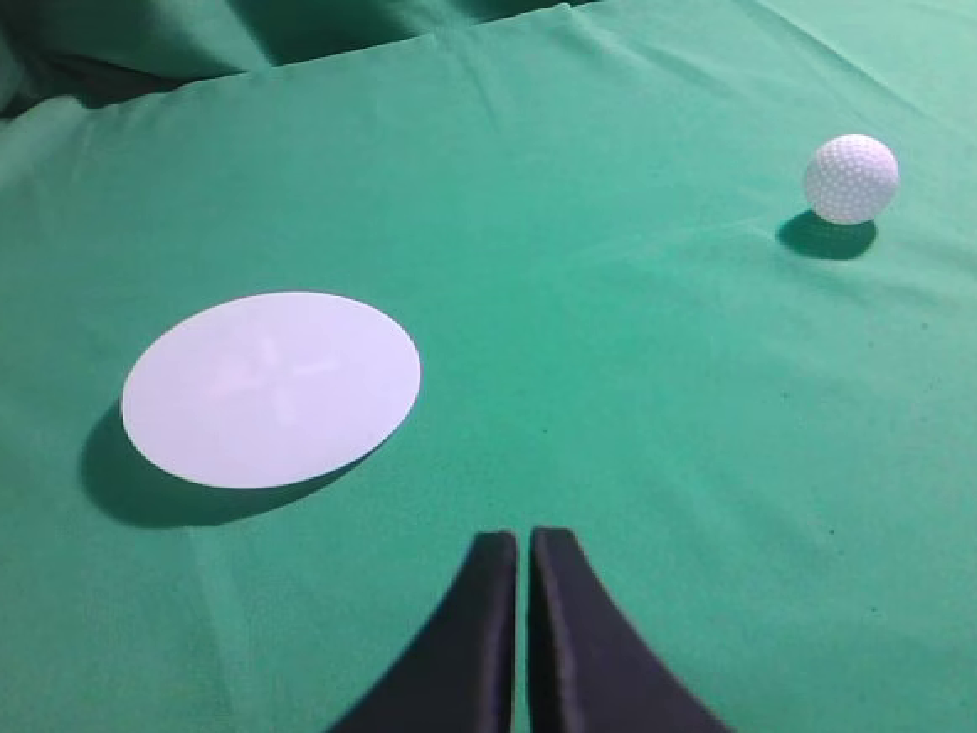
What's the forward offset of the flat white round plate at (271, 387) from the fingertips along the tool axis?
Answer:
21.6 centimetres
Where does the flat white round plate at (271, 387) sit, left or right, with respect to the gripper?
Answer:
Left
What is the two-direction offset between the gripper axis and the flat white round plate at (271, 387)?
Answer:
10.3 centimetres to the left / 5.5 centimetres down
